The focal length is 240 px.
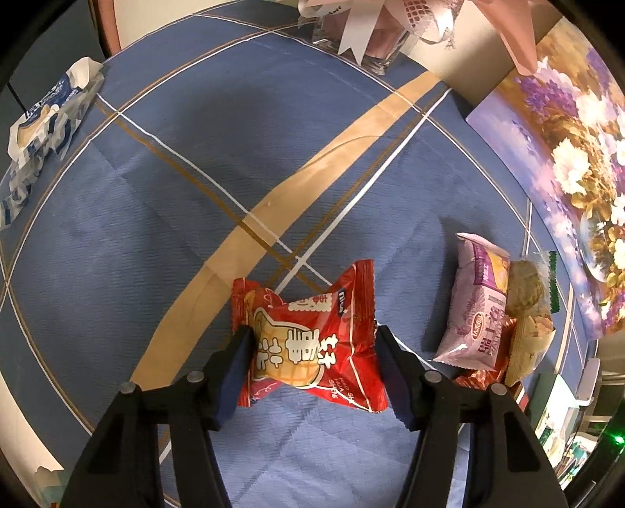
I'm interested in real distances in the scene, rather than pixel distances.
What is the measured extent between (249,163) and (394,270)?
0.419 feet

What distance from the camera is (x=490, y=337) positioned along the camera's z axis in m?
0.13

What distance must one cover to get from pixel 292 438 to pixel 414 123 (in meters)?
0.30

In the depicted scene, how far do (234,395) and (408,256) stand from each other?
146mm

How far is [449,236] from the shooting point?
181 mm

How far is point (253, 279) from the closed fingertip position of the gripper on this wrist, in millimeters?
46

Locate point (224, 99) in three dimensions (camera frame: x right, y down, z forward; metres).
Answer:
(-0.078, -0.150, 0.164)

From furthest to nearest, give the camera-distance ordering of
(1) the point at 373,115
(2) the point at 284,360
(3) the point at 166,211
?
1. (1) the point at 373,115
2. (3) the point at 166,211
3. (2) the point at 284,360

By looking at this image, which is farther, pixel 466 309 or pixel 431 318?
pixel 431 318

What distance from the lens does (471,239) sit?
0.16 meters

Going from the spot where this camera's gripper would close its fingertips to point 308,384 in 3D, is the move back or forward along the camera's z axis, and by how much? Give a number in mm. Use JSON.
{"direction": "back", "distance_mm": 36}

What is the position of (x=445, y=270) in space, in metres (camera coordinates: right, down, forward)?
(0.108, 0.002, 0.172)

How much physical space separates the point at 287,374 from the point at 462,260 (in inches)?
6.00

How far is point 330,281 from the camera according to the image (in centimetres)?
15.1

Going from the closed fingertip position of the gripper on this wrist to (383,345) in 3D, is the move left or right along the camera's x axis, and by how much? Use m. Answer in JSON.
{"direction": "right", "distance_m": 0.030}

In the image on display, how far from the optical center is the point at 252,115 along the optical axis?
0.17m

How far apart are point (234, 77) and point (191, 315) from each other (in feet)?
0.72

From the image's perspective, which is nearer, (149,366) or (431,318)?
(149,366)

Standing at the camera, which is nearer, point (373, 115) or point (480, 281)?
point (480, 281)

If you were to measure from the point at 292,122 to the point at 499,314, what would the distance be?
0.22 meters

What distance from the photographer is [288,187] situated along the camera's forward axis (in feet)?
0.52

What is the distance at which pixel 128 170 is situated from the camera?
136 mm

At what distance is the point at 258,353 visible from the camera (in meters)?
0.10

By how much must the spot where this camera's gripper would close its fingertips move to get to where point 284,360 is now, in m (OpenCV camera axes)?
(-0.011, 0.004, -0.036)

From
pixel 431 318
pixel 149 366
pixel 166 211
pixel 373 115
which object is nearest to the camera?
pixel 149 366

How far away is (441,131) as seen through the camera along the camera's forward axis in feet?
0.70

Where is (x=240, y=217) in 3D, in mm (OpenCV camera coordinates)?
(-46, -33, 147)
